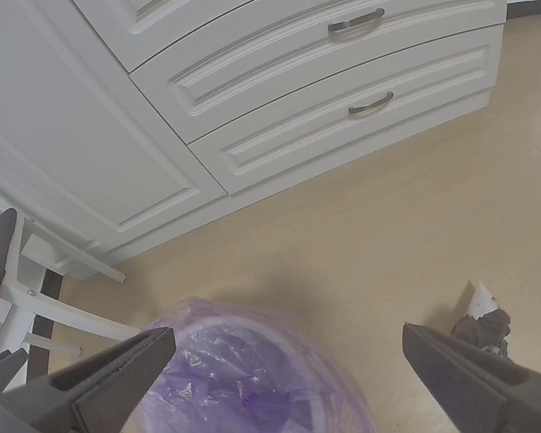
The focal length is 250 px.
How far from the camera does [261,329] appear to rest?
25.7 cm

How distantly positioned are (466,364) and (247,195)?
62.8 cm

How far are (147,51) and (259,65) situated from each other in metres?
0.193

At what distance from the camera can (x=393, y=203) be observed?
0.523 m

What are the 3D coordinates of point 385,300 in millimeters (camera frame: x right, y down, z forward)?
(217, 160, 426)

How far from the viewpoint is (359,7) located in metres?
0.323

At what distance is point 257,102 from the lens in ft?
1.471

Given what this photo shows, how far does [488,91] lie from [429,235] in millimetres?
479

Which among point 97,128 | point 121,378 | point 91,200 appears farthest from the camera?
point 91,200

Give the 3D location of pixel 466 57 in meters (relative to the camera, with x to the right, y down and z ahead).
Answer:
(0.453, -0.369, 0.405)

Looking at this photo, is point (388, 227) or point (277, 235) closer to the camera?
point (388, 227)

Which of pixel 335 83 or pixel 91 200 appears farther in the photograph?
pixel 91 200

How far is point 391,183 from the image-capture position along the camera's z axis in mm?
550

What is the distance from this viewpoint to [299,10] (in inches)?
12.69

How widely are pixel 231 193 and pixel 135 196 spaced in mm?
245

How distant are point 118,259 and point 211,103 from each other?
2.194ft

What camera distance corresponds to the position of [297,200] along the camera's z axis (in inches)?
25.30

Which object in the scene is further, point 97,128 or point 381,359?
point 97,128

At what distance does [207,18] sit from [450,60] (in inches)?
20.36

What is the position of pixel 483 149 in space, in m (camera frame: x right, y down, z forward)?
(0.538, -0.167, 0.483)

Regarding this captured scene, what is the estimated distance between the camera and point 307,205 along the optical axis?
0.620 m

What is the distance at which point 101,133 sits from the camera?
43.0 centimetres

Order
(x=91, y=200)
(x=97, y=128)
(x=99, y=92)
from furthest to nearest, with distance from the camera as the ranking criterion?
(x=91, y=200), (x=97, y=128), (x=99, y=92)
